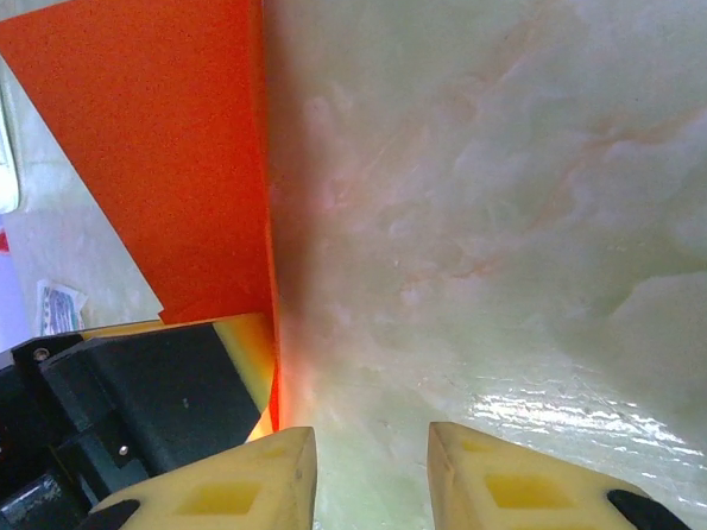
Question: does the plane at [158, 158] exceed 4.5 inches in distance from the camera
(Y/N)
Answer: Y

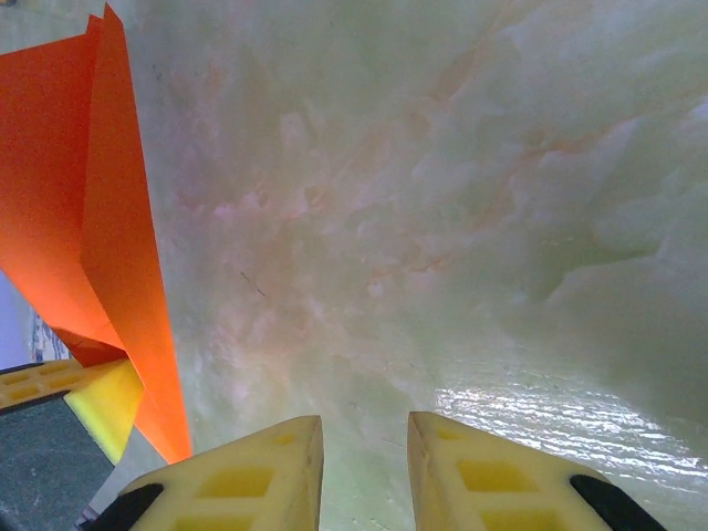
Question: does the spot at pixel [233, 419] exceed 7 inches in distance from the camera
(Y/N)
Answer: Y

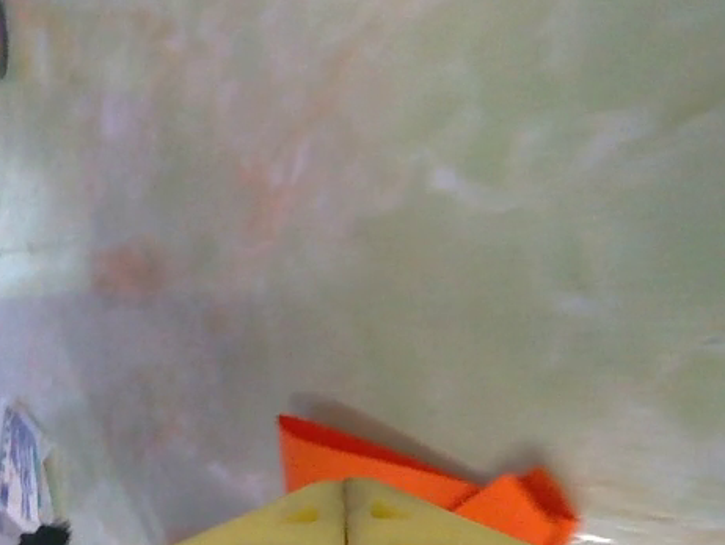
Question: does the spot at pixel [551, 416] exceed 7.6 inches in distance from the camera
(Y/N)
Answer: N

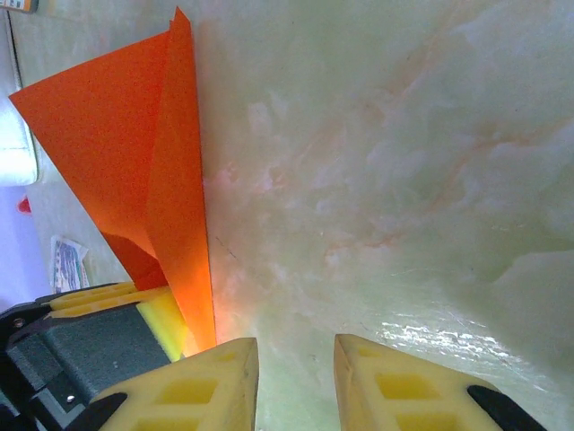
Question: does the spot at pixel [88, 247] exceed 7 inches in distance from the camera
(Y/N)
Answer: Y

